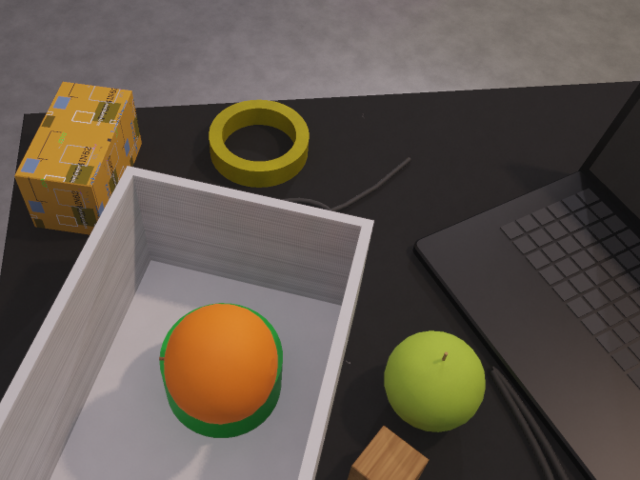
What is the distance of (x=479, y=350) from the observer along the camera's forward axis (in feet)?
2.055

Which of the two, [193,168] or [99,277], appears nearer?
[99,277]

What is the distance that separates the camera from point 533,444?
57.3cm

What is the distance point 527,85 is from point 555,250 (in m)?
1.197

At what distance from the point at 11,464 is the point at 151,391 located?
137 millimetres

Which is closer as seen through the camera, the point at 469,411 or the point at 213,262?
the point at 469,411

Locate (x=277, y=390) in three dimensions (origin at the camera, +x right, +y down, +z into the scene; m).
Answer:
(-0.033, 0.117, 0.560)

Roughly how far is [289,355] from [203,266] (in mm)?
114

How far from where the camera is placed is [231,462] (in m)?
0.549

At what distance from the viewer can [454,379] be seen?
532 mm

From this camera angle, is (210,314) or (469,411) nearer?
(210,314)

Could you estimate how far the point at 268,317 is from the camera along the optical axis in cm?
62.7

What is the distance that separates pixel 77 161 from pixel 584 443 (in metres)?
0.481

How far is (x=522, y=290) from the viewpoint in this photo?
25.68 inches

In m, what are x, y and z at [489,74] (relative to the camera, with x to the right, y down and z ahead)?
(0.415, -0.407, 1.792)

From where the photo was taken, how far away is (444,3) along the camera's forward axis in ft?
6.420

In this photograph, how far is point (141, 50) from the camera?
1.764 meters
